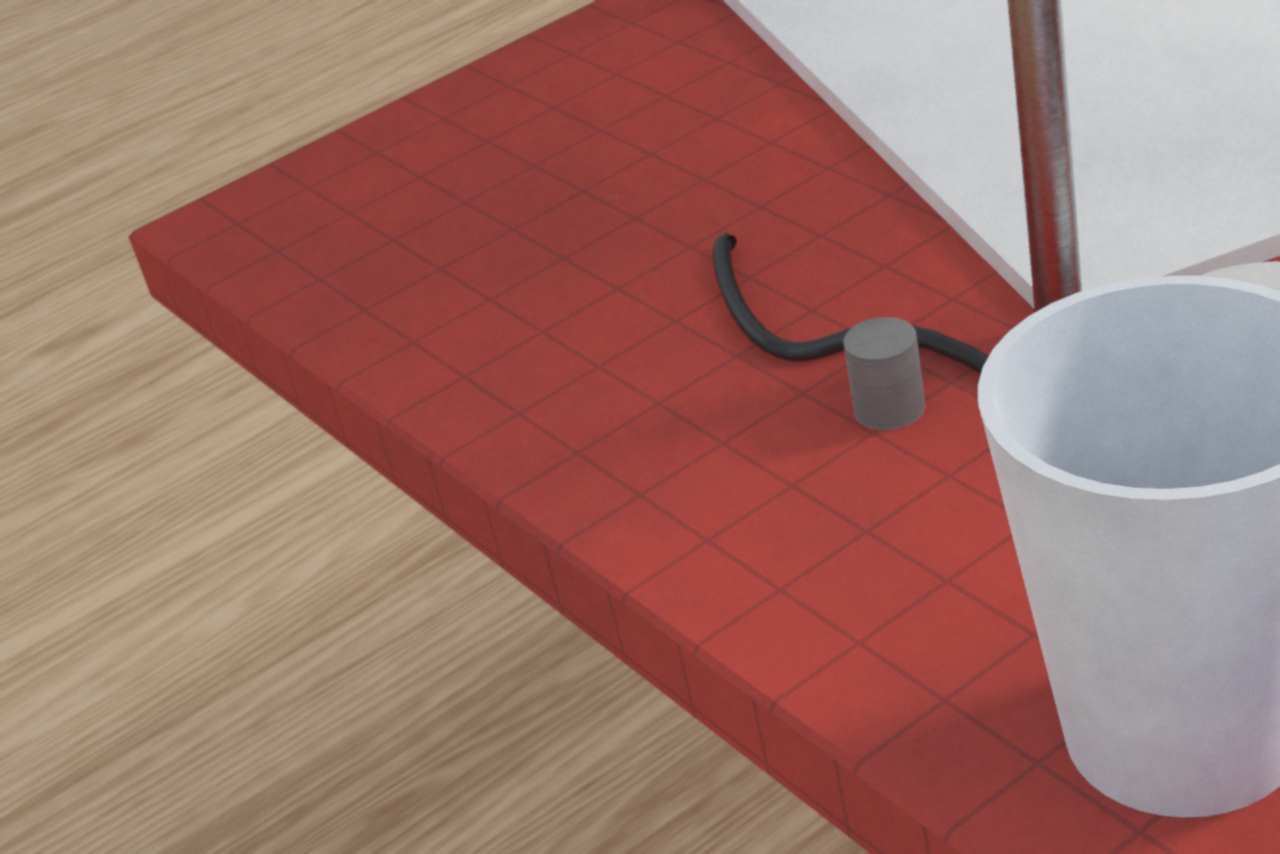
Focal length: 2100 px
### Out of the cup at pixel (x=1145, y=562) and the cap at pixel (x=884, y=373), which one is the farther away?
cap

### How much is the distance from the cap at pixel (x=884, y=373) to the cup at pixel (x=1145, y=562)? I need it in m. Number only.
0.174

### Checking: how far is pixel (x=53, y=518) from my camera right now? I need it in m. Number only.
1.731

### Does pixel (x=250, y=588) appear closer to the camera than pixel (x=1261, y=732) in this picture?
no

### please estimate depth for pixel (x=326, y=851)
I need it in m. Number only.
1.369

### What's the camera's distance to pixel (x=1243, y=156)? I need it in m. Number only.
0.639

